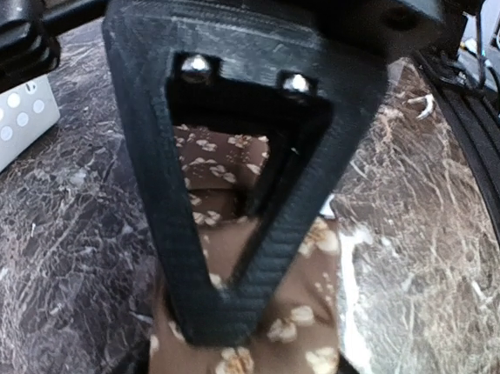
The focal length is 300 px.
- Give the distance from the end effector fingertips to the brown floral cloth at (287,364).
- ~4.0 cm
